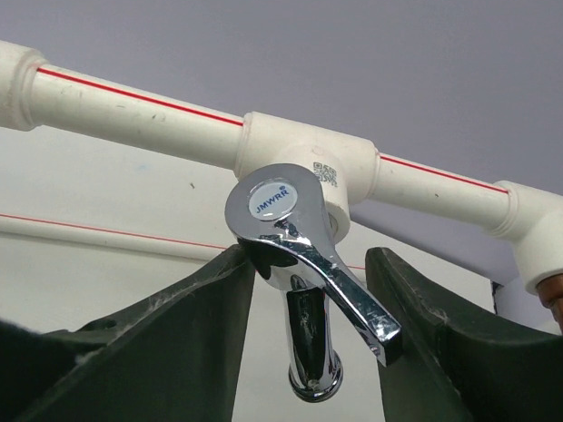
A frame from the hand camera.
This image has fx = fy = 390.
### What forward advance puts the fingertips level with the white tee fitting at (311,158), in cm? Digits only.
4.0

